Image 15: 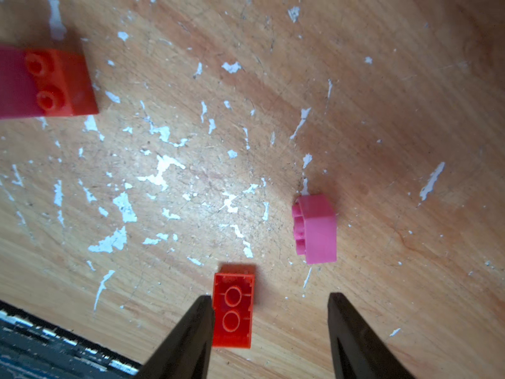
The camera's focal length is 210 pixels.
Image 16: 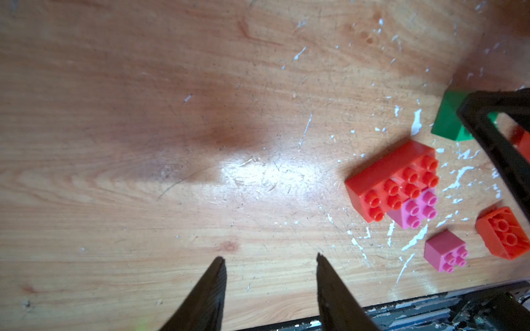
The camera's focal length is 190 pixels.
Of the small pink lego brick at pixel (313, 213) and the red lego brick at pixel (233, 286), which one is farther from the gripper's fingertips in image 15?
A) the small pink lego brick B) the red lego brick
B
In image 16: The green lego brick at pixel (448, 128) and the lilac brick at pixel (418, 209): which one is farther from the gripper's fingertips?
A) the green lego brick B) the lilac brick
A
